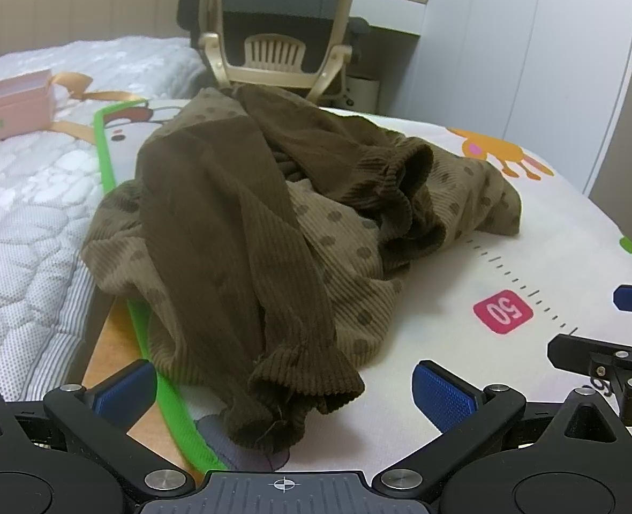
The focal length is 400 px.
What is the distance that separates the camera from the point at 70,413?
73 millimetres

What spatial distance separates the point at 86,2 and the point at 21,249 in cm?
147.5

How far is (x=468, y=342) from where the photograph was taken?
0.255 metres

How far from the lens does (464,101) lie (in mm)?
1271

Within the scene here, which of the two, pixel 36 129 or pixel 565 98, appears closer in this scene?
pixel 36 129

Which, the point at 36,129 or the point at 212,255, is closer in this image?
the point at 212,255

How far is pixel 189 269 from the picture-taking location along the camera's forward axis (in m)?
0.185

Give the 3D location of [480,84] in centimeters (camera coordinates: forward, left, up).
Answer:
(116.5, -55.6, 57.2)

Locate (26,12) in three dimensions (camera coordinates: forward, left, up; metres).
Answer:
(1.068, 1.148, 1.021)

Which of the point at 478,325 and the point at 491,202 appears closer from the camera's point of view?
the point at 478,325

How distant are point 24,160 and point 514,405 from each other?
515 mm

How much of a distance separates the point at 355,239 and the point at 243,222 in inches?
2.78

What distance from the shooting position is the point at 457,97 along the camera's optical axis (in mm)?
1313

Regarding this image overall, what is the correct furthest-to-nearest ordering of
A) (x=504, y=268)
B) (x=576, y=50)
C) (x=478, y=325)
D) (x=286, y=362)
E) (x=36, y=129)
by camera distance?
(x=576, y=50), (x=36, y=129), (x=504, y=268), (x=478, y=325), (x=286, y=362)

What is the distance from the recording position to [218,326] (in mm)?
167

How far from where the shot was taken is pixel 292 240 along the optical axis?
0.191 metres

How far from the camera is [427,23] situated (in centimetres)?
146.7

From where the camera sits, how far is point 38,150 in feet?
1.306

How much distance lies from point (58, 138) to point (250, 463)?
48.1cm

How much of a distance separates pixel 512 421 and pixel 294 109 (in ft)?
1.315

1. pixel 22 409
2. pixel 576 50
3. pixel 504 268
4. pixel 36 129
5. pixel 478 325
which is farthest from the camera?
pixel 576 50

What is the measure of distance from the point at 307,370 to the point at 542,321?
0.226m

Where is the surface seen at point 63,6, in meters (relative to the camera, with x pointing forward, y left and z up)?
(1.111, 0.971, 1.010)
